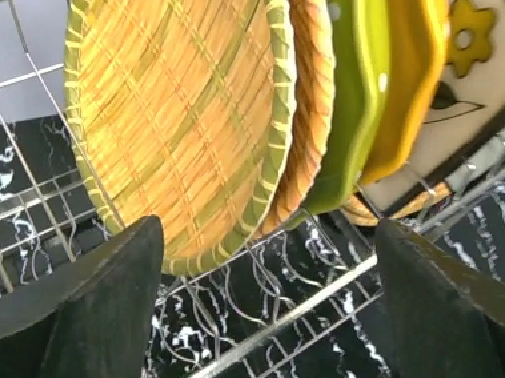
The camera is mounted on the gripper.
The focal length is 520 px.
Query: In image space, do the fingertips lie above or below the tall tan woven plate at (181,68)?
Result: below
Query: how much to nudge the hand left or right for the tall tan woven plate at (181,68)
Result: 0.045m left
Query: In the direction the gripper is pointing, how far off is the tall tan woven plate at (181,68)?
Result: about 0.110m
